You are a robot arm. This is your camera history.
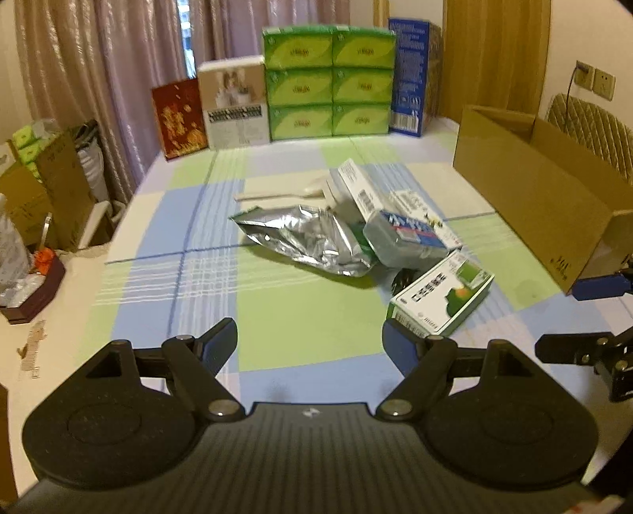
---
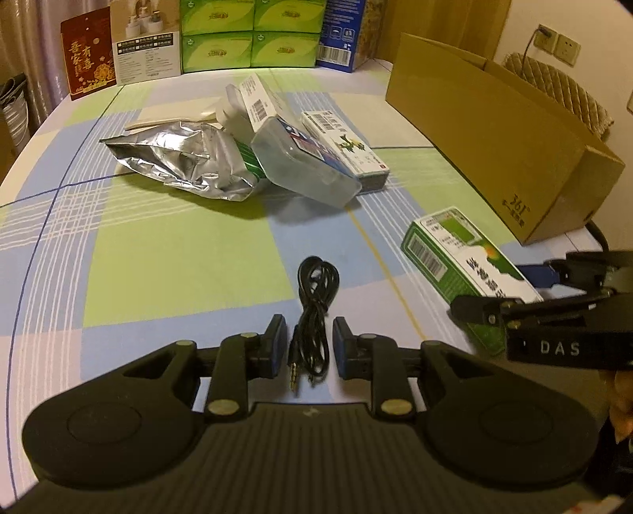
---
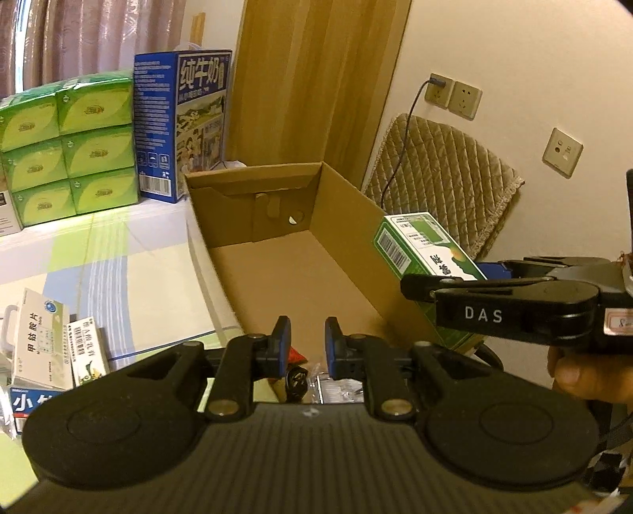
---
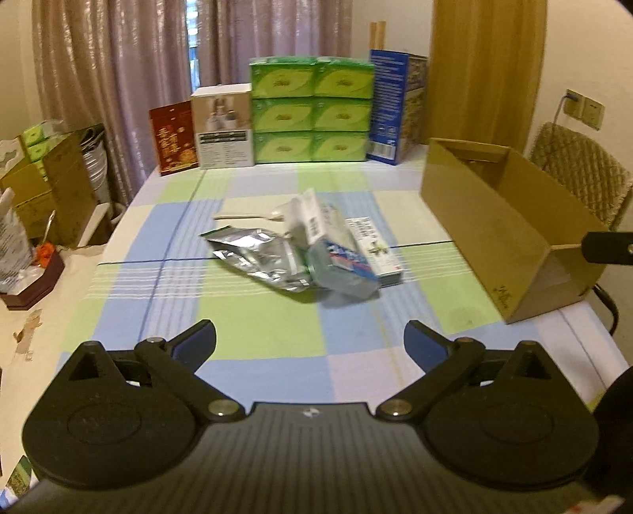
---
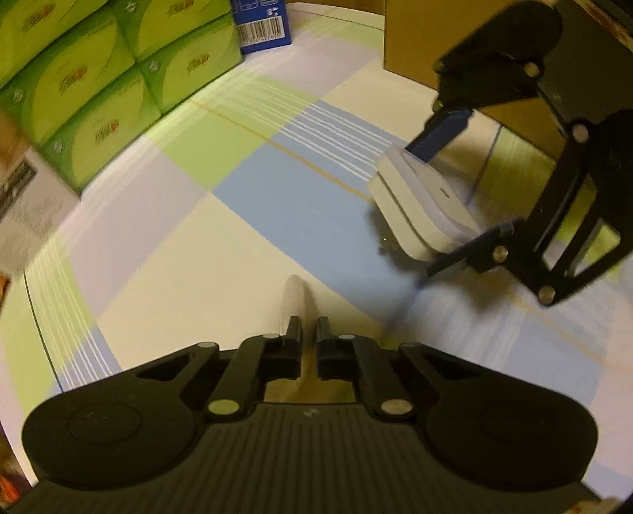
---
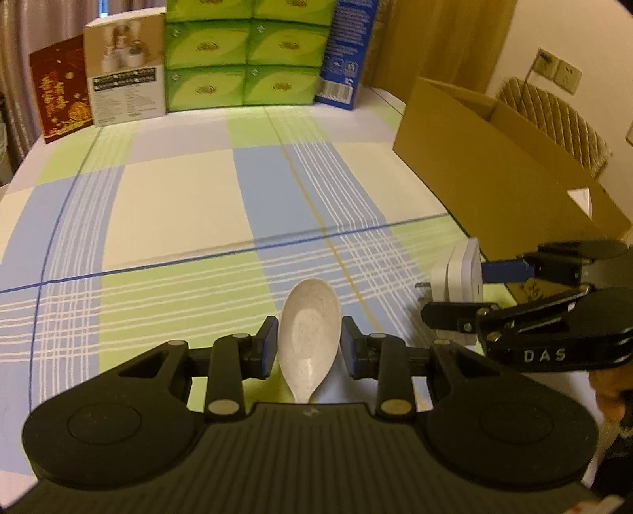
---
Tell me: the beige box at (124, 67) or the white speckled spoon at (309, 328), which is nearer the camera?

white speckled spoon

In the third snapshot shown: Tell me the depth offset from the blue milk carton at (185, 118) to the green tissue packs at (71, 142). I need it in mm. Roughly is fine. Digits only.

-109

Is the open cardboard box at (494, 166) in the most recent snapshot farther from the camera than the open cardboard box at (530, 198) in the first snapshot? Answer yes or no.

no

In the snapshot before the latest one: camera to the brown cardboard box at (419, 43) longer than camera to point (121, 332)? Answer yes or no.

yes

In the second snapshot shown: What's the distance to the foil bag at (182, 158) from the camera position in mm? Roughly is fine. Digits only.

231

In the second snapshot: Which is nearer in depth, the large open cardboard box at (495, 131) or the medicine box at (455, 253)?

medicine box

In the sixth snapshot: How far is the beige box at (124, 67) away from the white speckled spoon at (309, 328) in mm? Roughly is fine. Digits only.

454

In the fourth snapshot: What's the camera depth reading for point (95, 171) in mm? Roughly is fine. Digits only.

1143

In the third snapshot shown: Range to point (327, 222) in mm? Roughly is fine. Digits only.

459

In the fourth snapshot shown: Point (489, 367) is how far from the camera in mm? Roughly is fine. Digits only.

78

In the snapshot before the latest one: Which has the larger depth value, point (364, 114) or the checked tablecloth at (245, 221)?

point (364, 114)

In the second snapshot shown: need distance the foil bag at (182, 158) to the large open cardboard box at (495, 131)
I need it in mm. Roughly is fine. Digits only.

314

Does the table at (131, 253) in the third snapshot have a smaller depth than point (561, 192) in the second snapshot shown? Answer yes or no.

no

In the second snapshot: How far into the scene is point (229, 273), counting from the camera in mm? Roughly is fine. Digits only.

193

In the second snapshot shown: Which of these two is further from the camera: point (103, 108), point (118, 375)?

point (103, 108)

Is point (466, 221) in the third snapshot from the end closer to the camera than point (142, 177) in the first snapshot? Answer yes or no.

yes

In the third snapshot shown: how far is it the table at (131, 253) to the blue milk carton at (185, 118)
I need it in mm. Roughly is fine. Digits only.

249

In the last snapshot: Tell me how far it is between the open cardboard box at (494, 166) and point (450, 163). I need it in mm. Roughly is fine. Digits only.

69

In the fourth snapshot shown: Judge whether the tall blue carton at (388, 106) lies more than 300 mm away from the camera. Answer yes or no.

yes

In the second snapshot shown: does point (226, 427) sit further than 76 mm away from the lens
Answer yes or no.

no

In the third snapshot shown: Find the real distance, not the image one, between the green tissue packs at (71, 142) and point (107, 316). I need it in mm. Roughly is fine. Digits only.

294

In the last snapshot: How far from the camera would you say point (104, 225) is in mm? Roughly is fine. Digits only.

245

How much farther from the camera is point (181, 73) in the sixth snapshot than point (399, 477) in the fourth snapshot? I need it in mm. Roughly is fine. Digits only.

331

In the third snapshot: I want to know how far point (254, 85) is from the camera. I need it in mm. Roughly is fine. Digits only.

595

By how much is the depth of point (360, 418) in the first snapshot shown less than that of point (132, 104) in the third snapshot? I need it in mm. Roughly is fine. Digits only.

310

